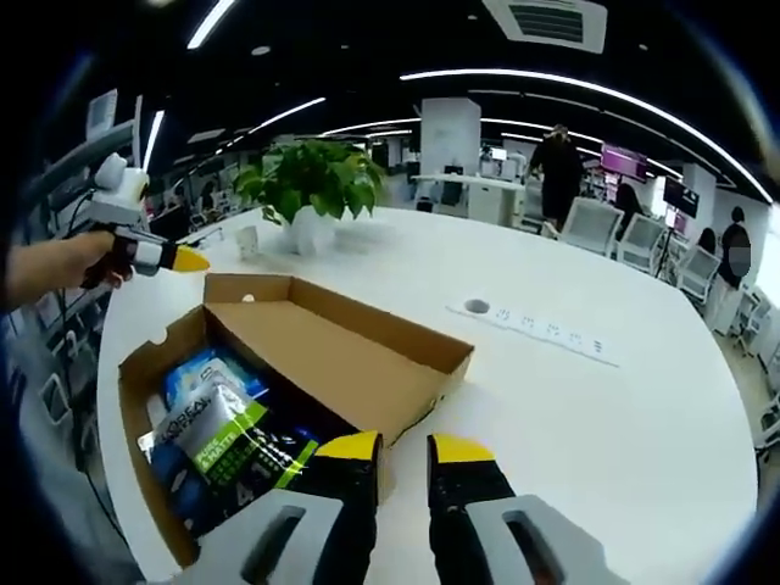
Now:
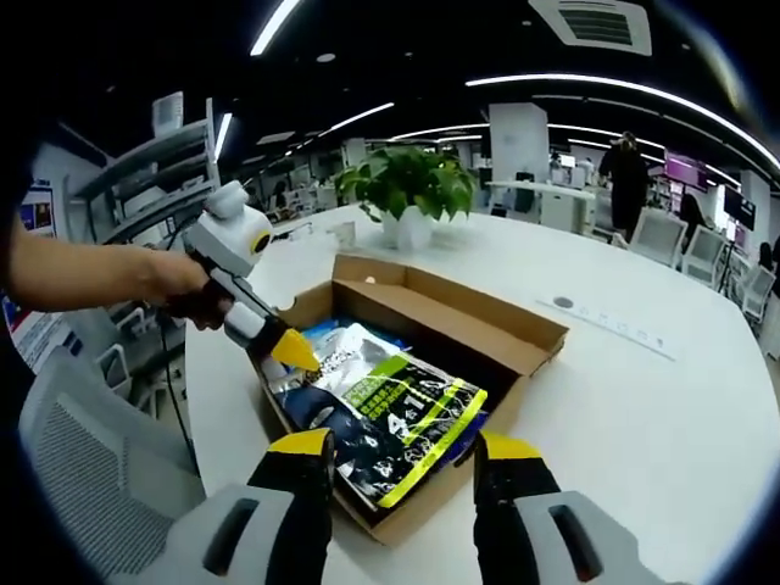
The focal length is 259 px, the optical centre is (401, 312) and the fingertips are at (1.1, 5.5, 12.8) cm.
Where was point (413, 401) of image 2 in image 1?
[260, 468]
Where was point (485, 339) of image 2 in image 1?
[371, 365]
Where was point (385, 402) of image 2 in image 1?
[232, 468]
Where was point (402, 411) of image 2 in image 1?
[250, 479]
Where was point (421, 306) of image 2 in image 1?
[296, 330]
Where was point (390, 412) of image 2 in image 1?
[238, 480]
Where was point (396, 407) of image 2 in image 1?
[243, 475]
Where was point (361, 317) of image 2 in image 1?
[232, 347]
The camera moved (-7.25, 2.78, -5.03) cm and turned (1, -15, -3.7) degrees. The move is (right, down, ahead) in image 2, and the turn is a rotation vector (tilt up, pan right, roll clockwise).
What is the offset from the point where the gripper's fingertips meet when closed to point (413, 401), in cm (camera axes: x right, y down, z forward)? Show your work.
In image 1: (260, 468)
Lens distortion: too large to triangulate
Depth ≈ 19.2 cm
Right of the camera ≈ 0.9 cm
Down from the camera ≈ 6.9 cm
From the fingertips = (right, down, depth) - fingertips = (0.9, 6.9, 19.2) - (1.1, 5.5, 12.8) = (-0.2, 1.4, 6.4) cm
Is that point where the fingertips would close? no
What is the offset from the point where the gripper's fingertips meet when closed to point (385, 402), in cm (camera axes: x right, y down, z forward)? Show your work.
In image 1: (232, 468)
Lens distortion: too large to triangulate
Depth ≈ 19.4 cm
Right of the camera ≈ -1.3 cm
Down from the camera ≈ 7.1 cm
From the fingertips = (right, down, depth) - fingertips = (-1.3, 7.1, 19.4) - (1.1, 5.5, 12.8) = (-2.4, 1.6, 6.6) cm
Is that point where the fingertips would close? no
